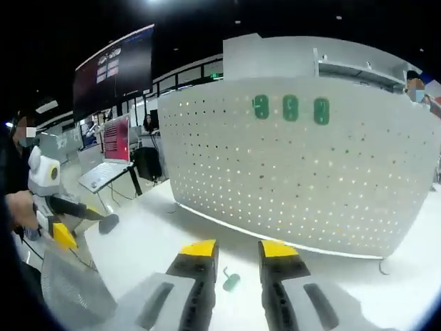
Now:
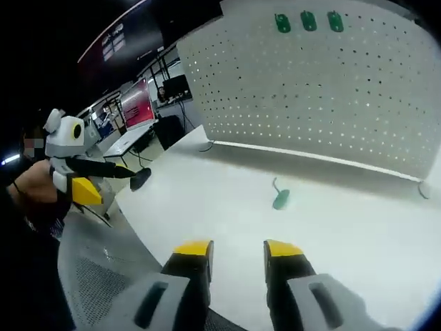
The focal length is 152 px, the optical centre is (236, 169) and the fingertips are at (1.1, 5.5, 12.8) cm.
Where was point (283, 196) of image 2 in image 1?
[232, 280]
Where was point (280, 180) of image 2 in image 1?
[232, 265]
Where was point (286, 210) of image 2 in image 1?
[234, 293]
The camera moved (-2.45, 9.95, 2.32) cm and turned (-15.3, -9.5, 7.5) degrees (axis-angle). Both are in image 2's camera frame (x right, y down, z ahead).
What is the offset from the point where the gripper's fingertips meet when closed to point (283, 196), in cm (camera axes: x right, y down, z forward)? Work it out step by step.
Same point in image 1: (232, 280)
Lens distortion: too large to triangulate
Estimated depth ≈ 27.2 cm
Right of the camera ≈ 8.9 cm
Down from the camera ≈ 4.9 cm
Offset = (right, down, depth) - fingertips = (8.9, 4.9, 27.2) - (1.1, 5.5, 12.8) = (7.8, -0.6, 14.4) cm
Would the fingertips close on that exact spot? no
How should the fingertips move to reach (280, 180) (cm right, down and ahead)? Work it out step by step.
Same point in image 1: (232, 265)
Lens distortion: too large to triangulate
Estimated depth ≈ 31.5 cm
Right of the camera ≈ 9.5 cm
Down from the camera ≈ 2.2 cm
Offset = (right, down, depth) - fingertips = (9.5, 2.2, 31.5) - (1.1, 5.5, 12.8) = (8.4, -3.3, 18.7) cm
Would the fingertips close on that exact spot? no
